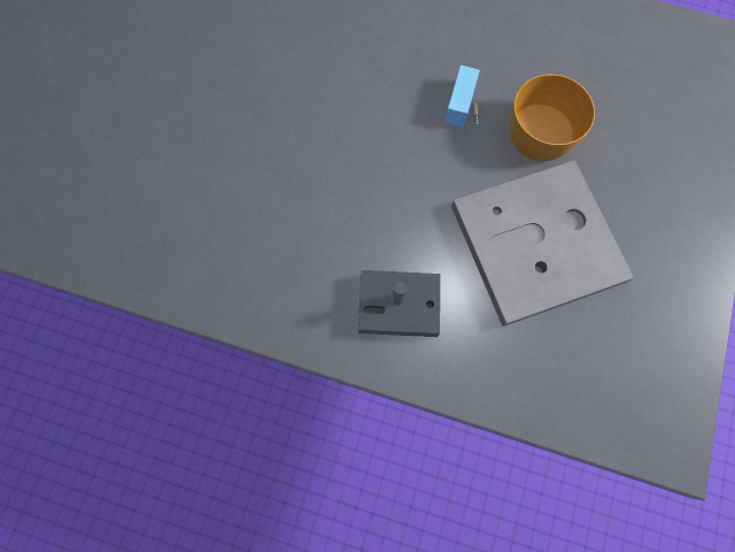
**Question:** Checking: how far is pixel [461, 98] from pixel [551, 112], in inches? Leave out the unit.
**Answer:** 6

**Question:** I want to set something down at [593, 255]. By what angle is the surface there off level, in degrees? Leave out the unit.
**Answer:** 0

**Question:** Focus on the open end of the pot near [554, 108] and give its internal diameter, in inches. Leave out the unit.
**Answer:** 4

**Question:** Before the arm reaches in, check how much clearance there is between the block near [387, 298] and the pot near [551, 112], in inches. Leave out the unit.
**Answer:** 9

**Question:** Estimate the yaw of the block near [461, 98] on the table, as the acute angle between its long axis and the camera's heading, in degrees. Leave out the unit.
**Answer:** 14

